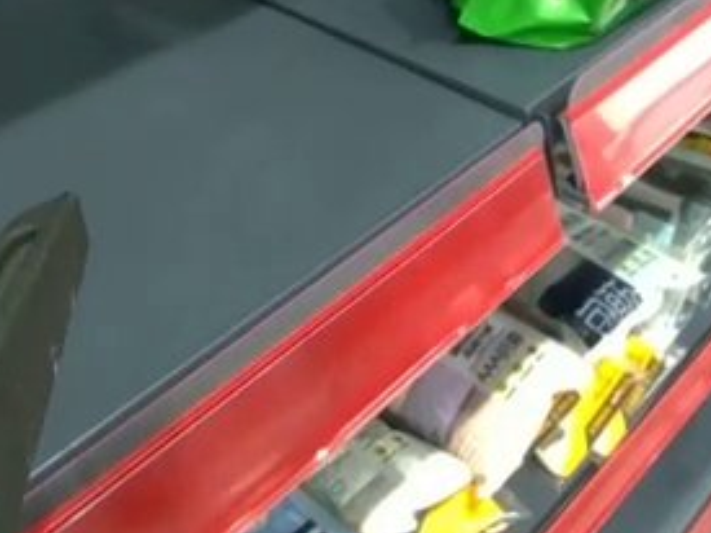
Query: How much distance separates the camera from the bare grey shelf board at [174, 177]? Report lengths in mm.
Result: 289 mm
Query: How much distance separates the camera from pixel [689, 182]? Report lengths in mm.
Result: 868 mm
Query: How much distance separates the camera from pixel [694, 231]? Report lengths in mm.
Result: 804 mm
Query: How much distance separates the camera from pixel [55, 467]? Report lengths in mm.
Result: 204 mm
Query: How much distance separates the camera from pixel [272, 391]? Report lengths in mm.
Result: 239 mm
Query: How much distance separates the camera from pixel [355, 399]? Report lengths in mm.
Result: 260 mm
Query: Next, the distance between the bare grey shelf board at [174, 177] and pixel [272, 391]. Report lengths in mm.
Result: 91 mm
